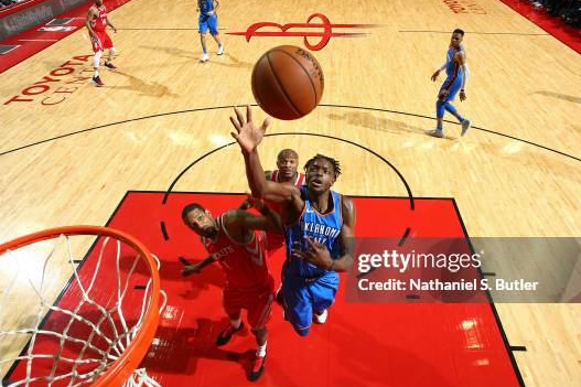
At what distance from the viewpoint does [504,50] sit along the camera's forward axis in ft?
30.8

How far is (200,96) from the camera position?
24.1 ft

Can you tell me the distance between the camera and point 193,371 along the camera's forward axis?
122 inches

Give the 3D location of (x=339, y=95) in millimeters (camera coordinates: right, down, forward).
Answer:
(909, -1844, 7344)

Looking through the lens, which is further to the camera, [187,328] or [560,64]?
[560,64]

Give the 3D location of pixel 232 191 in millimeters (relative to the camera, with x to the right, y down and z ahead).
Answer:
(-747, -27, 4950)

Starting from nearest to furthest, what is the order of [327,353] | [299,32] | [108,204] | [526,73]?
[327,353]
[108,204]
[526,73]
[299,32]

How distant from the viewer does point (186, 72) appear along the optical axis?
8.31 m

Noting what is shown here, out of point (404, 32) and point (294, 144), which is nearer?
point (294, 144)

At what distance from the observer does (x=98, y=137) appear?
20.3ft

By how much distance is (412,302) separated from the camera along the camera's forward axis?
363 cm

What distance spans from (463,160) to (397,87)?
2660mm

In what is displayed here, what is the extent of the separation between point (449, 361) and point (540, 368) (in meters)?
0.73

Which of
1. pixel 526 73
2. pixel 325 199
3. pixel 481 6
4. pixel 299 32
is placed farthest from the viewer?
pixel 481 6

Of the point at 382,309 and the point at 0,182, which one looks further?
the point at 0,182

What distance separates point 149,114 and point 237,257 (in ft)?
16.2

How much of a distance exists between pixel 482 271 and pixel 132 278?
3.50 metres

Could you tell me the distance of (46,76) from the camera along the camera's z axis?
8.23 metres

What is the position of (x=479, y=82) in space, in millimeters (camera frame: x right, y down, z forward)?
(3770, -2228, 7864)

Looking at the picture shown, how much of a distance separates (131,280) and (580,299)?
14.2 feet

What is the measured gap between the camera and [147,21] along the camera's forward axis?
11534 millimetres

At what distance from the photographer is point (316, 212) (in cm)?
260

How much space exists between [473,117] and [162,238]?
5.38 m
